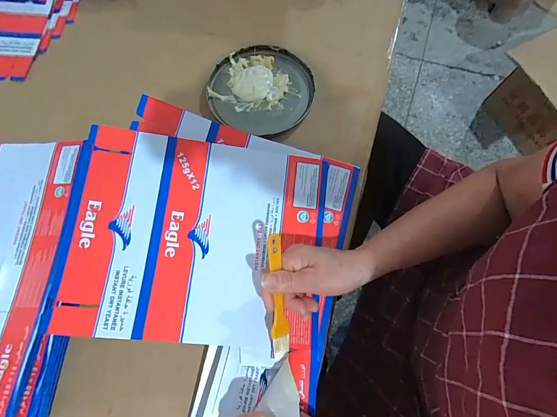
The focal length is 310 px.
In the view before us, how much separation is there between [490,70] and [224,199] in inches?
61.36

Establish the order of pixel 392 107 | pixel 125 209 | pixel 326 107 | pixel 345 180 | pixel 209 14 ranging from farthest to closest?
1. pixel 392 107
2. pixel 209 14
3. pixel 326 107
4. pixel 345 180
5. pixel 125 209

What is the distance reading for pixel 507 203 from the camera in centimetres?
34.5

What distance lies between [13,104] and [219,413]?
730mm

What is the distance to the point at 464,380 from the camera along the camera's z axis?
0.241 meters

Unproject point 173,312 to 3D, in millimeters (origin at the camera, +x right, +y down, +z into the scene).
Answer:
(-115, 114, 340)

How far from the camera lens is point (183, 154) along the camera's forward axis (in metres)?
0.383

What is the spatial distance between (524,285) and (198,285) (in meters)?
0.291

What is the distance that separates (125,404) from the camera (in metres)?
0.369

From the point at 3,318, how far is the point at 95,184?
0.206 meters

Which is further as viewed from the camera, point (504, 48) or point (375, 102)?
point (504, 48)

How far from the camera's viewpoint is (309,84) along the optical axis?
0.504 m

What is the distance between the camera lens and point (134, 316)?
1.096ft

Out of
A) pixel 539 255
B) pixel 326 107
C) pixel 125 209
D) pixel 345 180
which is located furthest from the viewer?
pixel 326 107

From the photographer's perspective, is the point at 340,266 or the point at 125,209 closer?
the point at 340,266

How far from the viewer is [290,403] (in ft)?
0.991

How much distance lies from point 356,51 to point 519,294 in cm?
47.0

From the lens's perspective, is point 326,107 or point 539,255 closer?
point 539,255

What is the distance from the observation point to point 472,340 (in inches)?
9.28

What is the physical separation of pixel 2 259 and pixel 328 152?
0.469 metres

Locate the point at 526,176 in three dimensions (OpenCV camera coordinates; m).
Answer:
(0.250, -0.033, 0.326)

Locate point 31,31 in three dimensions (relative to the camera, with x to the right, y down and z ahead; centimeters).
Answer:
(-43.2, -30.9, 53.6)

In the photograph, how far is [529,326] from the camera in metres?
0.191
